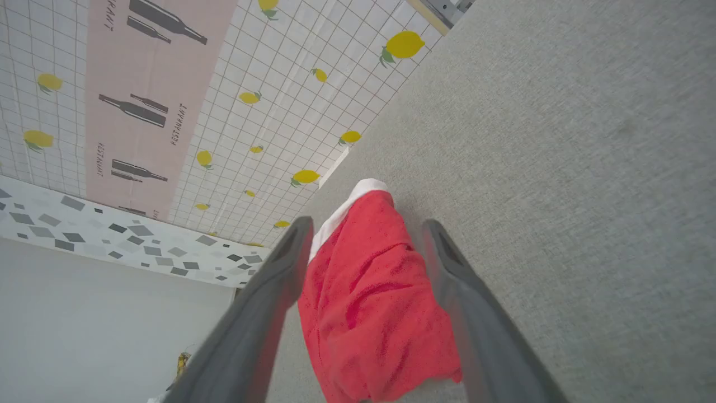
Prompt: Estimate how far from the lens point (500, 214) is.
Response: I'd say 17.7 cm.

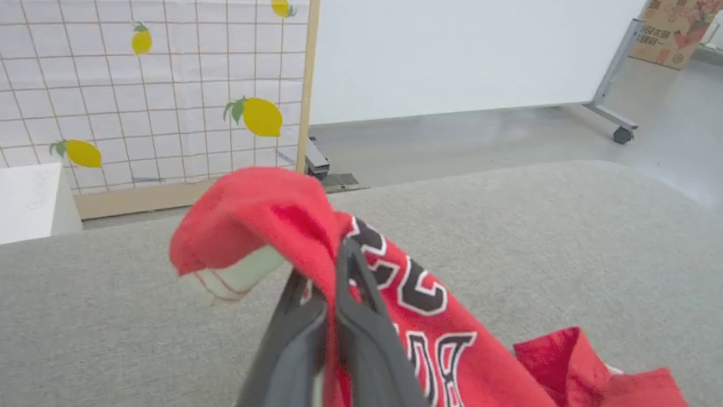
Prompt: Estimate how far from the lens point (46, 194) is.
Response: I'd say 59.7 cm.

